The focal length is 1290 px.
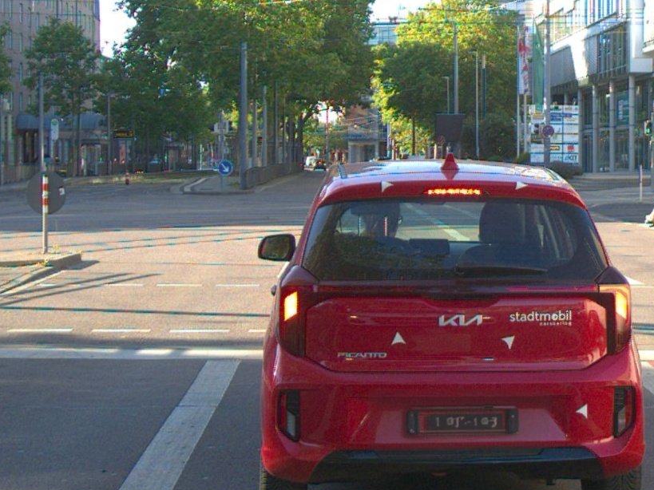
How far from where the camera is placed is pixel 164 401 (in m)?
8.37

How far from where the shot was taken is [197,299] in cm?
1401

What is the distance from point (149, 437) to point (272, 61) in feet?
191

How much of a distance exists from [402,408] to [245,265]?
13412 millimetres

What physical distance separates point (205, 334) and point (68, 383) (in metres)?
2.50

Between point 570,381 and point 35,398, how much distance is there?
442cm

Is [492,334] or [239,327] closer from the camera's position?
[492,334]

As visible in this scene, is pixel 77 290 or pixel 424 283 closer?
pixel 424 283

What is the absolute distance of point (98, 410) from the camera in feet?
26.6

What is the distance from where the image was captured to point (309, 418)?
516 cm

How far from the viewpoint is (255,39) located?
210 feet

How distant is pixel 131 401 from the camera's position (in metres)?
8.46

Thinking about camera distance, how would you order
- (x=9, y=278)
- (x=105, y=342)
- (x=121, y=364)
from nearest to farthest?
1. (x=121, y=364)
2. (x=105, y=342)
3. (x=9, y=278)

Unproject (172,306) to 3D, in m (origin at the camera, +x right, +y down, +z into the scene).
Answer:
(-1.54, 0.59, 13.38)

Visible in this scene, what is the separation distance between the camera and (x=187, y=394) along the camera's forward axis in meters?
8.43

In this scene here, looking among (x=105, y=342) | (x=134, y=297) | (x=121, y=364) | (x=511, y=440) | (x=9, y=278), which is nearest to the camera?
(x=511, y=440)

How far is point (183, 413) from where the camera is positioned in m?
7.96

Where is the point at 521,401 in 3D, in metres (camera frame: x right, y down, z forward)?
(0.77, 0.59, 5.06)

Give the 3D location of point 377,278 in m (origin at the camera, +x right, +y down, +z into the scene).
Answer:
(0.20, 0.12, 5.02)

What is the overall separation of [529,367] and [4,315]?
28.0ft

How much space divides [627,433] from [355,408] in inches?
42.6

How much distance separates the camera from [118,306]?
13384 millimetres
